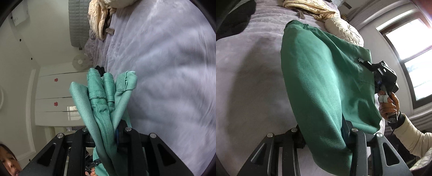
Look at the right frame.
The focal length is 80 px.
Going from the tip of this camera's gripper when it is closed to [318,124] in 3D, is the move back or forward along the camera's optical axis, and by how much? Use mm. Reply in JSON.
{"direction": "back", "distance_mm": 66}

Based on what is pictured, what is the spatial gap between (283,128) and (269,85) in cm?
12.1

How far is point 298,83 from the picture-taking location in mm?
72

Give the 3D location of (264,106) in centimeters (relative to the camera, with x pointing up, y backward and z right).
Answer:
(-3.8, -17.1, -15.2)

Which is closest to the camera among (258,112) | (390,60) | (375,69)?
(258,112)

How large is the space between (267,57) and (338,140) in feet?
0.930

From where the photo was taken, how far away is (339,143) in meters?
0.061

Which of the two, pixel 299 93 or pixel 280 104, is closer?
pixel 299 93

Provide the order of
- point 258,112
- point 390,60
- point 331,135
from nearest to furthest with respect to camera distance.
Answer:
point 331,135 → point 258,112 → point 390,60

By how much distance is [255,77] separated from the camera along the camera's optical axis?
0.562ft

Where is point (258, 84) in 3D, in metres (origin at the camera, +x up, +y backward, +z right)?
(0.019, -0.173, -0.179)

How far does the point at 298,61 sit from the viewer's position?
0.079 meters

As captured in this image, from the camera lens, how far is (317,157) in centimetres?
6.2

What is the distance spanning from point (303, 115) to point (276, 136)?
3.8cm

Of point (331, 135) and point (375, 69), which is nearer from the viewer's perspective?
point (331, 135)

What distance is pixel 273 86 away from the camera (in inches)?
7.81

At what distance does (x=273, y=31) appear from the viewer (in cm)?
24.1

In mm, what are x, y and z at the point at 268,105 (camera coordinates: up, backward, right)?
(-36, -177, -145)

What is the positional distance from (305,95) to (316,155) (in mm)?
60

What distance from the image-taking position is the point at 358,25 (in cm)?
95.8

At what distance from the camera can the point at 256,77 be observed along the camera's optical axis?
0.173 metres

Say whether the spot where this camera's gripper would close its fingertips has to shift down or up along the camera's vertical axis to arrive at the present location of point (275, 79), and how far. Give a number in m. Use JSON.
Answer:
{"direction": "up", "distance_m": 0.069}

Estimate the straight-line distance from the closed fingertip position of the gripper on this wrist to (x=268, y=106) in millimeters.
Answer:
149

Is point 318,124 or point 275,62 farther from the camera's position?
point 275,62

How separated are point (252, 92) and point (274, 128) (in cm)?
11.0

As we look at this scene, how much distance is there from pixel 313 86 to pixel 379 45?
1265 mm

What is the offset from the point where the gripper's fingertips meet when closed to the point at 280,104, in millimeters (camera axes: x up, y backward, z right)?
(1, -68, -115)
